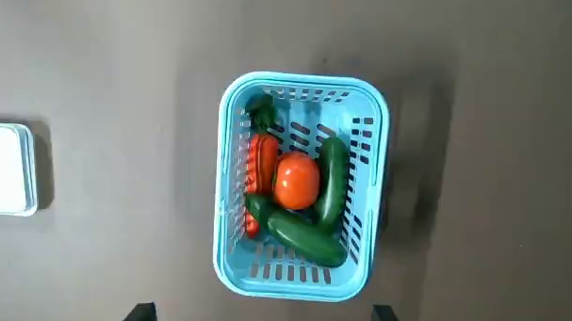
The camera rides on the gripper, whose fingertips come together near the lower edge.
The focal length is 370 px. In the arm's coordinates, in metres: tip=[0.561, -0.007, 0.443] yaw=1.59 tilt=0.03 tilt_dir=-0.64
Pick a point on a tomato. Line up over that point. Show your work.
Tomato: at (297, 181)
Where the gripper would land: (286, 182)
Offset right in the picture ~ 0.015 m
Offset up in the picture ~ 0.002 m
Picture right, in the arm's axes = (cos(yaw), sin(yaw)) = (cos(1.59), sin(1.59)) = (-0.019, 1.000)
Picture up, in the arm's axes = (-sin(yaw), cos(yaw)) = (-1.000, -0.019)
Move = offset right * picture right + offset up * picture up = 0.015 * (-0.019, 1.000) + 0.002 * (-1.000, -0.019) = (-0.002, 0.015) m
Target = tip + move = (0.561, -0.007) + (-0.002, 0.015) = (0.559, 0.008) m
Distance to move = sqrt((-0.002)**2 + 0.015**2) = 0.015 m
Lined up before the move (within 0.02 m)? 0.015 < 0.02, so yes
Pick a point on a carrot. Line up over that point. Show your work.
Carrot: at (259, 168)
Where the gripper would land: (286, 182)
Offset right in the picture ~ -0.042 m
Offset up in the picture ~ 0.016 m
Picture right, in the arm's axes = (cos(yaw), sin(yaw)) = (cos(1.59), sin(1.59)) = (-0.019, 1.000)
Picture up, in the arm's axes = (-sin(yaw), cos(yaw)) = (-1.000, -0.019)
Move = offset right * picture right + offset up * picture up = -0.042 * (-0.019, 1.000) + 0.016 * (-1.000, -0.019) = (-0.015, -0.042) m
Target = tip + move = (0.561, -0.007) + (-0.015, -0.042) = (0.546, -0.049) m
Distance to move = sqrt((-0.015)**2 + (-0.042)**2) = 0.045 m
Lined up before the move (within 0.02 m)? 0.045 >= 0.02, so no
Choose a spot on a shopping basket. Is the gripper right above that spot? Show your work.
Shopping basket: at (231, 280)
Where the gripper would land: (286, 182)
Offset right in the picture ~ -0.070 m
Offset up in the picture ~ -0.115 m
Picture right, in the arm's axes = (cos(yaw), sin(yaw)) = (cos(1.59), sin(1.59)) = (-0.019, 1.000)
Picture up, in the arm's axes = (-sin(yaw), cos(yaw)) = (-1.000, -0.019)
Move = offset right * picture right + offset up * picture up = -0.070 * (-0.019, 1.000) + (-0.115) * (-1.000, -0.019) = (0.116, -0.068) m
Target = tip + move = (0.561, -0.007) + (0.116, -0.068) = (0.677, -0.075) m
Distance to move = sqrt(0.116**2 + (-0.068)**2) = 0.134 m
Lined up (within 0.02 m)? 0.134 >= 0.02, so no
